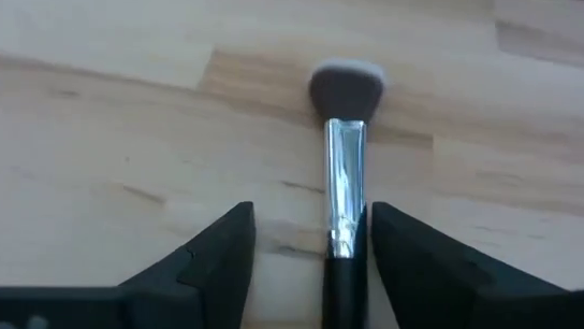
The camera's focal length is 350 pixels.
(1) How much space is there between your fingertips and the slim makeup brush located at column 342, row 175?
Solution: 2.0 cm
